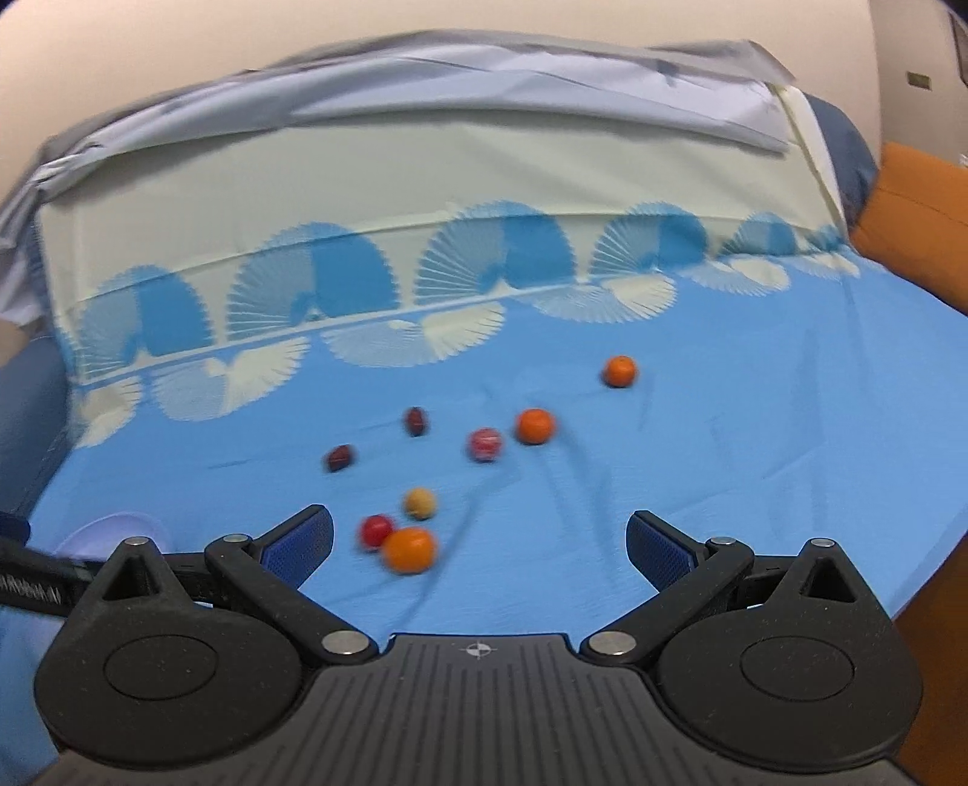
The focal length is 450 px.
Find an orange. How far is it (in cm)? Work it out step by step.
Location: (408, 549)
Opposite edges: (408, 526), (408, 574)
Apparent span = 574 - 526 = 48 px
Actual span: about 3.6 cm
Distance from the camera = focal length * actual span / apparent span = 450 * 3.6 / 48 = 33.8 cm
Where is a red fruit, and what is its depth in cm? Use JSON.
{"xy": [374, 530], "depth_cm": 33.5}
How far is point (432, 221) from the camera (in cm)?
65.4
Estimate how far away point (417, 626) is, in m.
0.280
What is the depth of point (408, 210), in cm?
63.8
